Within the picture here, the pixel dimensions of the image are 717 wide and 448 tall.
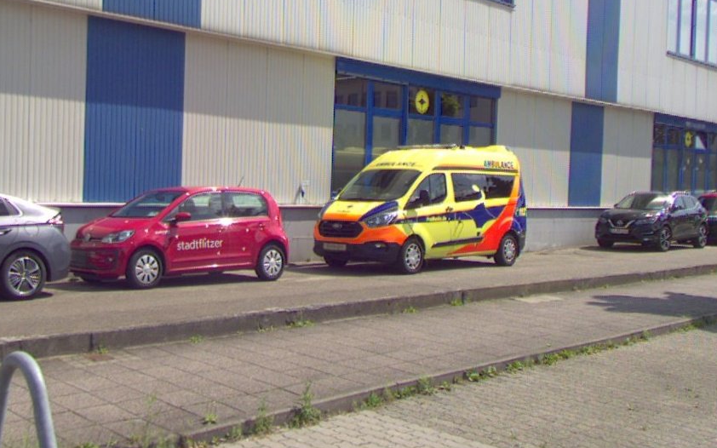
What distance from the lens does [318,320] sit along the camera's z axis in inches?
330

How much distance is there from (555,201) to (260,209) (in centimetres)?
1299

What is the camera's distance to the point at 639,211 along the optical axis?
2456 centimetres

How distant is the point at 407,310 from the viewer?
372 inches

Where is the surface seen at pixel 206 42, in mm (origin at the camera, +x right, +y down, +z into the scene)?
(-2740, -3142, 14901)

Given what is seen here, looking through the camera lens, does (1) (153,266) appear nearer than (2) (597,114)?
Yes

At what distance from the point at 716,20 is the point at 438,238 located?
2366 cm

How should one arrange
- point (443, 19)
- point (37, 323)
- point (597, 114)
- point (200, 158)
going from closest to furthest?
1. point (37, 323)
2. point (200, 158)
3. point (443, 19)
4. point (597, 114)

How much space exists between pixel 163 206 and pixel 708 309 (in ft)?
23.7

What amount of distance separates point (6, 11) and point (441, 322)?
7.90m

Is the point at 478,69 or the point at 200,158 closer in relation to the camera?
the point at 200,158

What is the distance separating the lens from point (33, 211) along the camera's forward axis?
10.3 m

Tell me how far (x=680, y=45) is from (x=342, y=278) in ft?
67.4

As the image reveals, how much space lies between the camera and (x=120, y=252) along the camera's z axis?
37.4ft

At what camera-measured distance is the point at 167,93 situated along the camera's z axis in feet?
47.0

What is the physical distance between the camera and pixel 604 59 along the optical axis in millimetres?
25474

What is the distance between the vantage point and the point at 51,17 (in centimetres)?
1254

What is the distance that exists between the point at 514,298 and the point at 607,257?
10568 millimetres

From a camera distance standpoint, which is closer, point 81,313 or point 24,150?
point 81,313

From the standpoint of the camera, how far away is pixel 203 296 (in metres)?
11.0

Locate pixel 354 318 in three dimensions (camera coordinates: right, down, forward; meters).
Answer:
(-0.06, 0.92, 8.70)

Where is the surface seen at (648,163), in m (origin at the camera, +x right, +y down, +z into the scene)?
(9.16, -1.89, 28.94)

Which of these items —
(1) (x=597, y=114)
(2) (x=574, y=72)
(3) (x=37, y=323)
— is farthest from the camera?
(1) (x=597, y=114)
